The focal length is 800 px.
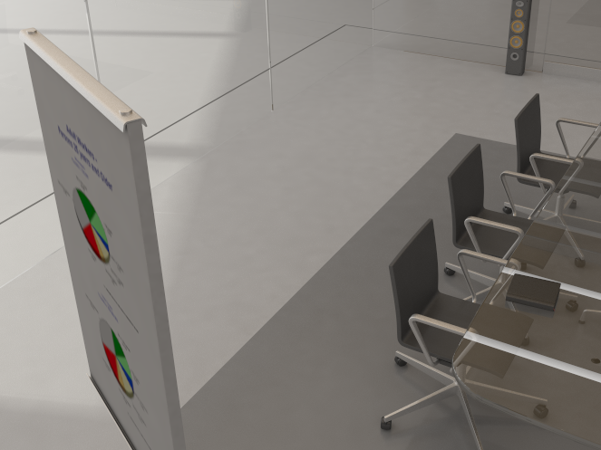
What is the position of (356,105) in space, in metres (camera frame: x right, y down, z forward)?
(0.47, -1.01, 6.72)

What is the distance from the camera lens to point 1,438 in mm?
3613

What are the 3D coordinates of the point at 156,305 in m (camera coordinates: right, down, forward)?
(-0.28, 0.16, 1.58)

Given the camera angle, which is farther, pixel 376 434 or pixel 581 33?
pixel 581 33

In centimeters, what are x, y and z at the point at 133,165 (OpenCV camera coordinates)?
(-30, -11, 142)

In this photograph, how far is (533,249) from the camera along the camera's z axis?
11.4ft

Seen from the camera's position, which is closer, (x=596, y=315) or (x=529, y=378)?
(x=529, y=378)

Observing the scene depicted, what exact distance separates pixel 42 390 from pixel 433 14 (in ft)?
17.1

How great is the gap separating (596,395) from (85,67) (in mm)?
3379

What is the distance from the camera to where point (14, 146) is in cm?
442

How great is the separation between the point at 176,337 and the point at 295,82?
10.9ft

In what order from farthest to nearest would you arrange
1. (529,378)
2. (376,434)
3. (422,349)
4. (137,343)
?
(376,434) → (422,349) → (529,378) → (137,343)

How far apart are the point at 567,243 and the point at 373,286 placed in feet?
4.18

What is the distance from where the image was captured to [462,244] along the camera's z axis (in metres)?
4.05

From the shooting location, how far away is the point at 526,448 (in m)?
3.47

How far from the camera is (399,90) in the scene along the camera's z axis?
6975 millimetres

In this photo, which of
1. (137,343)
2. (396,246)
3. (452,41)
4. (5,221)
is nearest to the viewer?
(137,343)

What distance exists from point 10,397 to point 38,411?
190 millimetres

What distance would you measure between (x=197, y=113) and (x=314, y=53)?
169cm

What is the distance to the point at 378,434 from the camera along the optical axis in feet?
11.7

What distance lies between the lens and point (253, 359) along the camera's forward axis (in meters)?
4.01

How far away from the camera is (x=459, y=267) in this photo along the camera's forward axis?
14.7 feet
